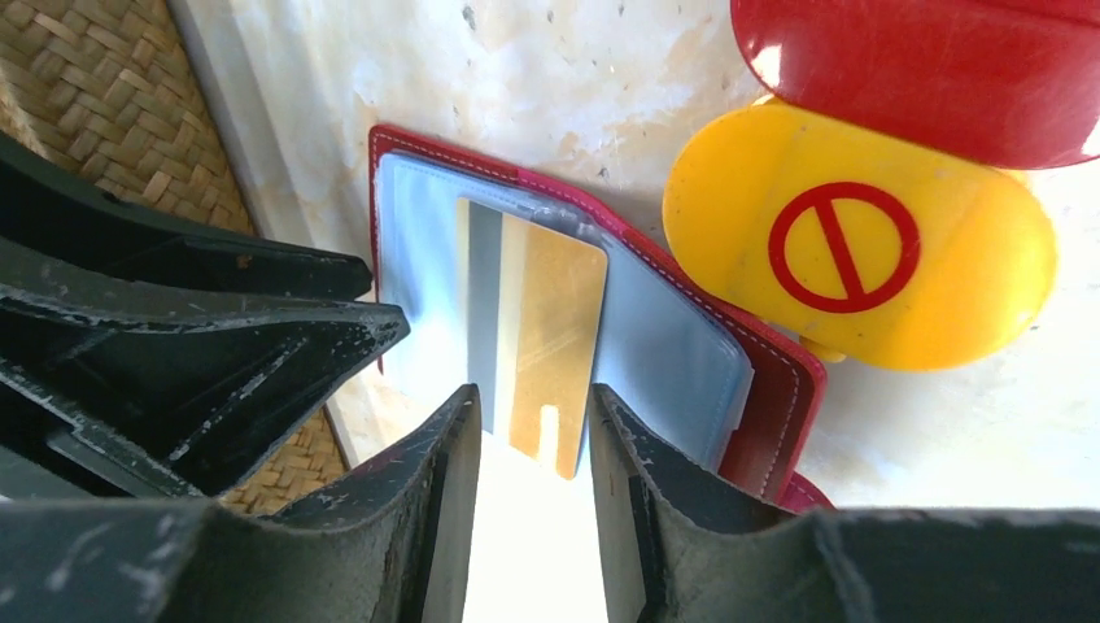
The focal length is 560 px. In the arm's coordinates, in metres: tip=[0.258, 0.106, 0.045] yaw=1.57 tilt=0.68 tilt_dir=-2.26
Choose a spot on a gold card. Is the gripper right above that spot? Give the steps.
Gold card: pixel (532, 273)
Spot straight below the gripper: (574, 359)
Gap right in the picture ≈ -0.015 m
Gap up in the picture ≈ 0.024 m
Picture right, in the arm's axes = (cos(yaw), sin(yaw)) = (cos(1.57), sin(1.57)) = (0.001, 1.000)
Picture up, in the arm's axes = (-sin(yaw), cos(yaw)) = (-1.000, 0.001)
Move = gap right * picture right + gap up * picture up = -0.015 * (0.001, 1.000) + 0.024 * (-1.000, 0.001) = (-0.024, -0.015) m
New position = tip + move = (0.258, 0.106) + (-0.024, -0.015) = (0.234, 0.091) m
Distance to move = sqrt((-0.024)^2 + (-0.015)^2) = 0.028 m
Lined up (within 0.02 m)? 0.028 >= 0.02, so no
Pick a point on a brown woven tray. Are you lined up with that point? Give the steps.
Brown woven tray: pixel (101, 96)
Spot straight below the gripper: (574, 359)
Gap right in the picture ≈ -0.175 m
Gap up in the picture ≈ 0.066 m
Picture right, in the arm's axes = (cos(yaw), sin(yaw)) = (cos(1.57), sin(1.57)) = (0.001, 1.000)
Picture up, in the arm's axes = (-sin(yaw), cos(yaw)) = (-1.000, 0.001)
Move = gap right * picture right + gap up * picture up = -0.175 * (0.001, 1.000) + 0.066 * (-1.000, 0.001) = (-0.066, -0.175) m
New position = tip + move = (0.258, 0.106) + (-0.066, -0.175) = (0.192, -0.069) m
Distance to move = sqrt((-0.066)^2 + (-0.175)^2) = 0.187 m
Lined up (within 0.02 m)? 0.187 >= 0.02, so no
